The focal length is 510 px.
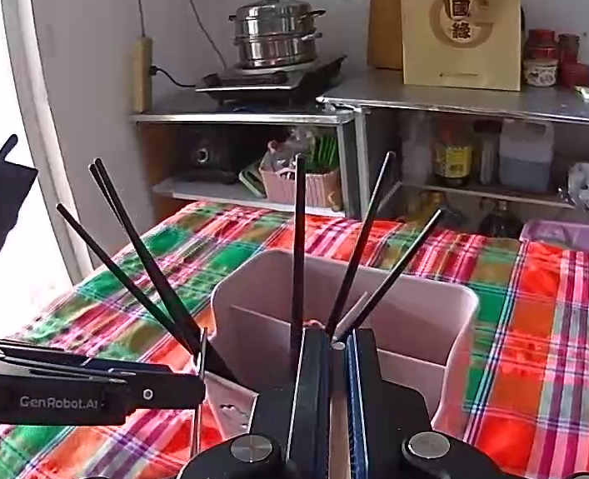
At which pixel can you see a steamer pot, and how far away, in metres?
(274,33), 1.377 metres

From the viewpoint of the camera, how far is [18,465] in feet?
1.157

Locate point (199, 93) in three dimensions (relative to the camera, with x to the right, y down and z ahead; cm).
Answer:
(-30.8, -46.1, 157.5)

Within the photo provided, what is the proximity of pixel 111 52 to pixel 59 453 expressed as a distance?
52.24 inches

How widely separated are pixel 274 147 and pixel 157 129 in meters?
0.445

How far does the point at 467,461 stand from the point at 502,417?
0.321 meters

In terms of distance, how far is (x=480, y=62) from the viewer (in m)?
1.197

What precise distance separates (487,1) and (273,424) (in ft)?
4.236

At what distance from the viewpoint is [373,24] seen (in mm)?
1497

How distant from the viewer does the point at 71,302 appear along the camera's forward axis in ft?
1.845

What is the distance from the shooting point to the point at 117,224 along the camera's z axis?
1.588 metres

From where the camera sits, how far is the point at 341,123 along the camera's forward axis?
1.219 m

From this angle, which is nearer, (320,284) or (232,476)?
(232,476)

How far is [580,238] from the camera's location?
1265mm

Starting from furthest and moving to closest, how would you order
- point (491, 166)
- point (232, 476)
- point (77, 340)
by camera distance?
point (491, 166), point (77, 340), point (232, 476)

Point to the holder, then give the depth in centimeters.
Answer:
(420, 316), 30.0 centimeters

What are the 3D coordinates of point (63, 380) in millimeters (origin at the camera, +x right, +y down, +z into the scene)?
(-85, 52, 170)

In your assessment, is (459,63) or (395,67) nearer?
(459,63)

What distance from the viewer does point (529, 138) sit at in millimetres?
1337
